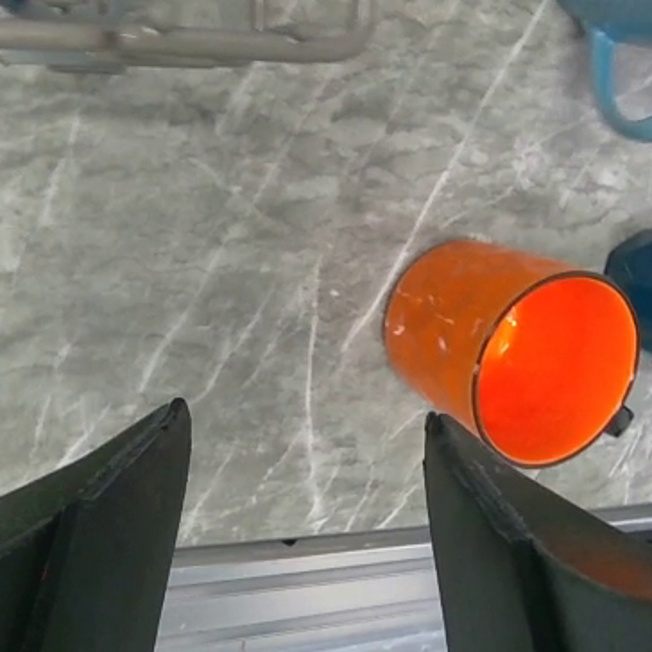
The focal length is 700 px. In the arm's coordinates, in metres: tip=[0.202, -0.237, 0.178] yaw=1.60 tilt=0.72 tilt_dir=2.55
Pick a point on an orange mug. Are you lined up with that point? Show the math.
Orange mug: at (513, 355)
Going straight down, the gripper lands at: (140, 272)
Error right in the image ≈ 0.178 m
Error up in the image ≈ -0.054 m
Image right, in the arm's axes = (cos(yaw), sin(yaw)) = (cos(1.60), sin(1.60)) = (-0.029, 1.000)
Image up, in the arm's axes = (-sin(yaw), cos(yaw)) = (-1.000, -0.029)
Move = error right × image right + error up × image up = 0.178 × (-0.029, 1.000) + (-0.054) × (-1.000, -0.029) = (0.049, 0.180) m
New position = tip + move = (0.202, -0.237) + (0.049, 0.180) = (0.251, -0.057) m
Distance to move = √(0.049² + 0.180²) = 0.187 m
Lined up (within 0.02 m)? 0.187 ≥ 0.02, so no
